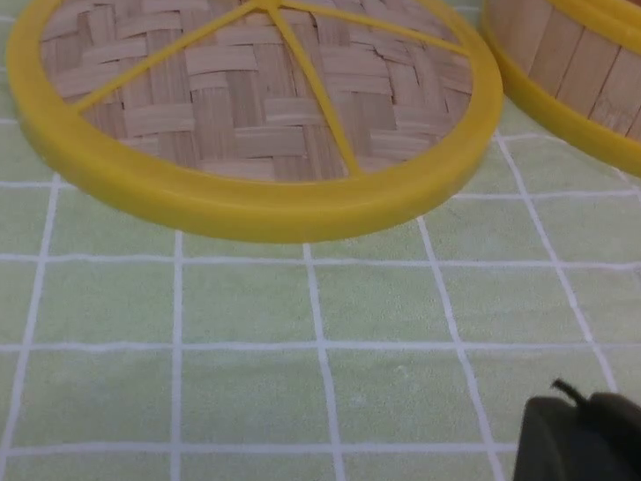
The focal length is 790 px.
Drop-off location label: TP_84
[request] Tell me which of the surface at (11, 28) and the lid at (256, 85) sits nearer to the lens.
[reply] the lid at (256, 85)
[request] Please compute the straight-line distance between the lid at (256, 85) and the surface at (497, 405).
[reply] 15.5 cm
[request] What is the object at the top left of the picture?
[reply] It is a round woven lid with a yellow rim.
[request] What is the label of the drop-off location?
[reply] The drop-off location label is TP_84.
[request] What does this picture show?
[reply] A round woven lid with a yellow rim lies on a green cloth with a white grid, with part of a similar yellow-rimmed container beside it and a dark object at the lower right edge.
